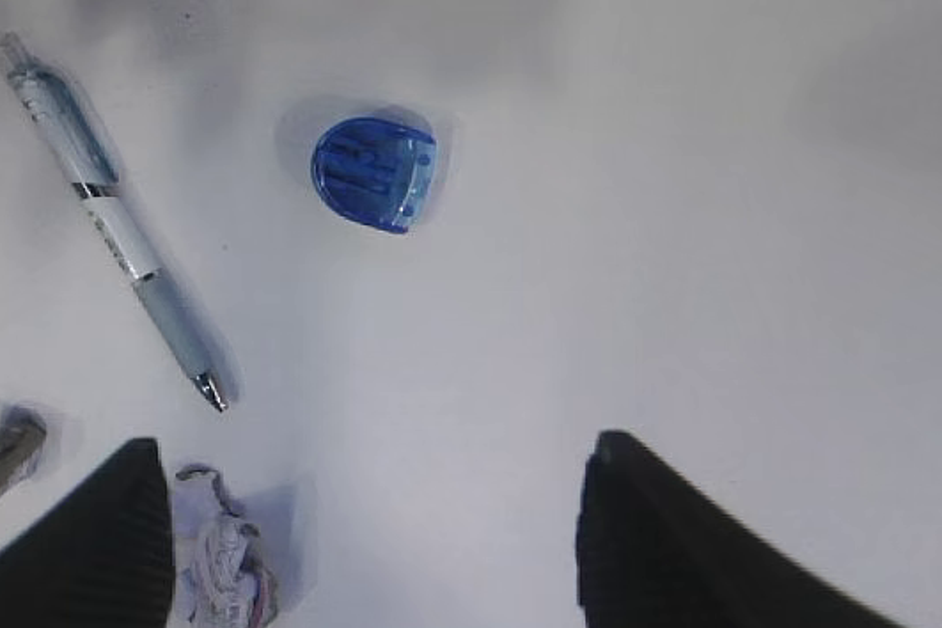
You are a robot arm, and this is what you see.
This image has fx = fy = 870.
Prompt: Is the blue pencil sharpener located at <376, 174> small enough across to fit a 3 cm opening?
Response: No

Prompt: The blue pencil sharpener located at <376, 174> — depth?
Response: Around 29.7 cm

